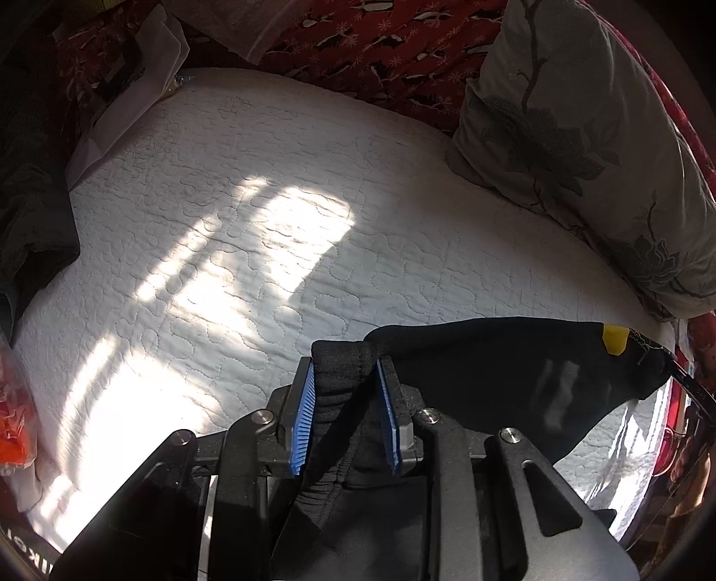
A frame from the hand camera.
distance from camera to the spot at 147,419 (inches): 6
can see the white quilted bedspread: true
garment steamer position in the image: no garment steamer visible
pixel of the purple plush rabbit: no purple plush rabbit in view
